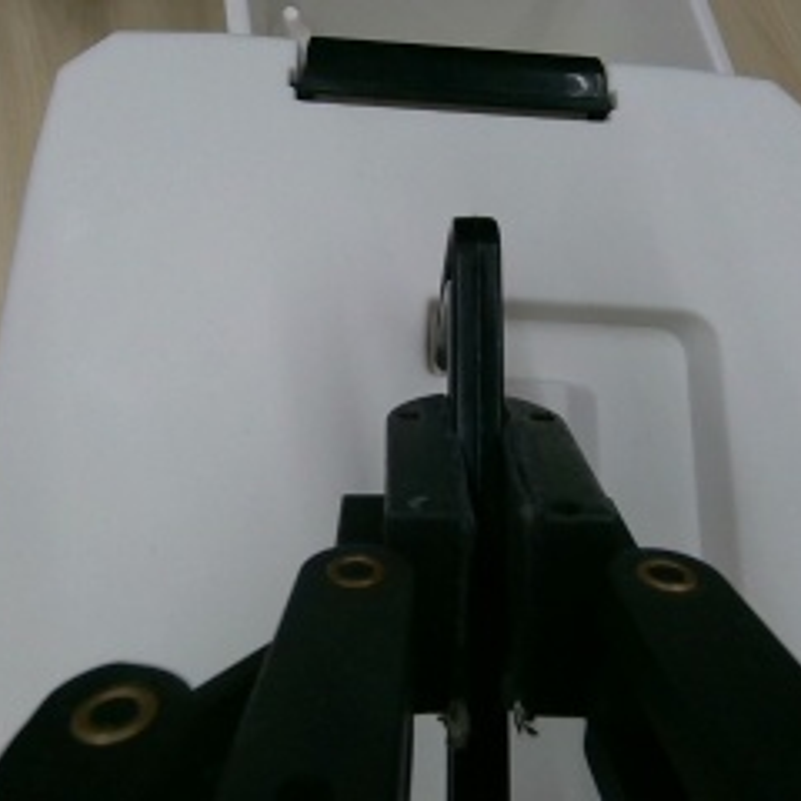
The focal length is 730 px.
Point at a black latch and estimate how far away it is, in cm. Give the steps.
Position in the image: (452, 75)
Endpoints: (302, 67), (609, 88)
Apparent span = √((609 − 302)² + (88 − 67)²) = 308 px
Actual span ≈ 6.8 cm
Distance from the camera = focal length × actual span ÷ apparent span = 730 × 6.8 ÷ 308 = 16.1 cm
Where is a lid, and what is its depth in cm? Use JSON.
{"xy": [195, 335], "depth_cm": 13.3}
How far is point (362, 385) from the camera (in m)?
0.134
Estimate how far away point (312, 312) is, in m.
0.138
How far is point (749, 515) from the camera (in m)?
0.132
